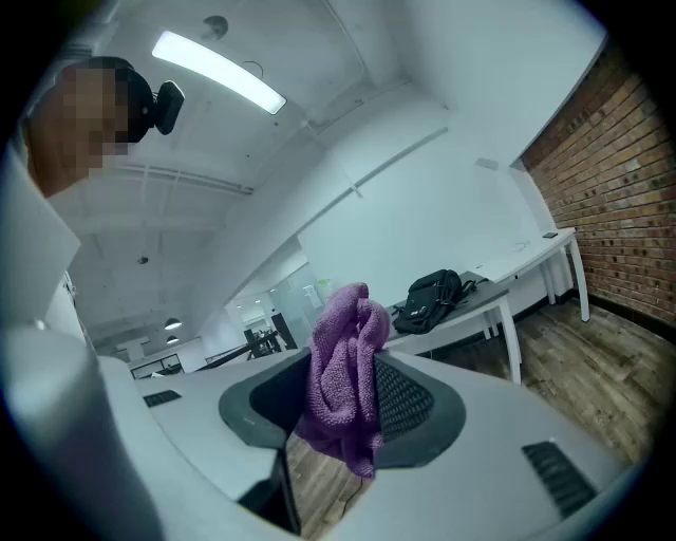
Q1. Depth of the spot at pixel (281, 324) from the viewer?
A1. 2.64 meters.

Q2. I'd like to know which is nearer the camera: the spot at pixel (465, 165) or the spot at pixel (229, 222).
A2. The spot at pixel (465, 165).

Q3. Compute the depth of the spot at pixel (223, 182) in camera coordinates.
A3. 2.01 meters.

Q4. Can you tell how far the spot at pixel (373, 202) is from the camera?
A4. 1.65 meters.

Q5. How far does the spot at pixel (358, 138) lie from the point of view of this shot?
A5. 1.55 meters.

